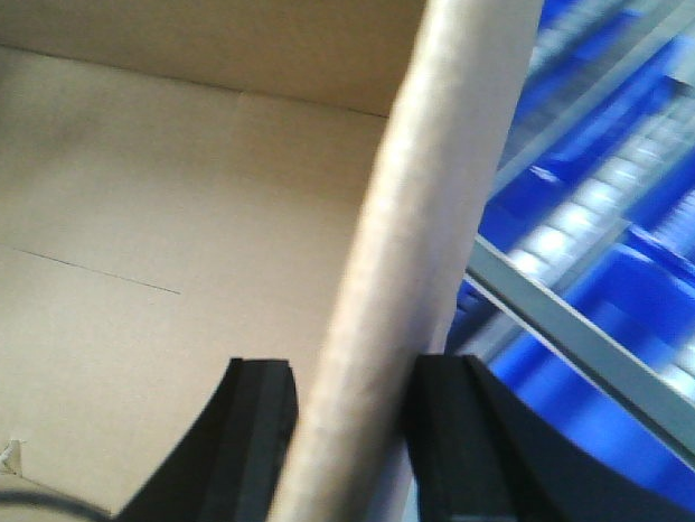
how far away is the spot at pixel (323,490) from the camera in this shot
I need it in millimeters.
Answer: About 78mm.
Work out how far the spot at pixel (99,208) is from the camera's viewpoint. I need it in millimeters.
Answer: I'd say 351mm.
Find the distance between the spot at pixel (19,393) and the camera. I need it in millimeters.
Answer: Its depth is about 330mm.
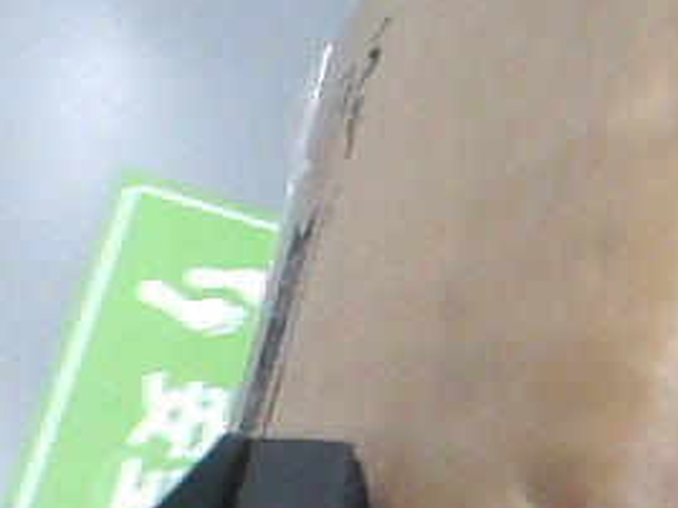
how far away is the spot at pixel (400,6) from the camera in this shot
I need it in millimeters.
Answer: About 221mm.
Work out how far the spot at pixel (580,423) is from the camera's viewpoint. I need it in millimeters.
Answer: I'd say 82mm.
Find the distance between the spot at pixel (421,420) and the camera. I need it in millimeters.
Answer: Its depth is about 109mm.
